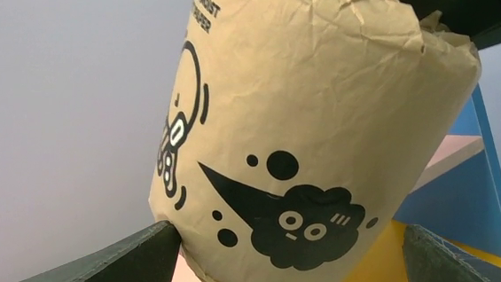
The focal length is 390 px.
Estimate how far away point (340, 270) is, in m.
0.150
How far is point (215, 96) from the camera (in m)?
0.113
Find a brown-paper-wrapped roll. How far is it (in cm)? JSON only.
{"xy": [324, 89], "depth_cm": 10.1}
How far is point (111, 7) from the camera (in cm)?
56.0
